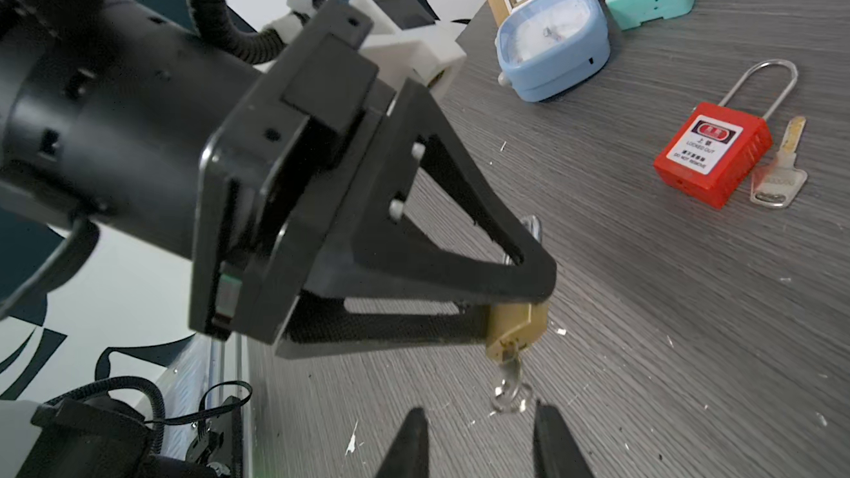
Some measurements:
Suppose the flat key near (779, 177) doesn't move. Would the gripper need to move left to come in line with it?
=> no
Does the red padlock near (712, 153) lie to the left of the claw here?
=> no
With a forward move of 7 cm, do the fingertips end up beyond where they'd be level with the flat key near (779, 177)?
=> no
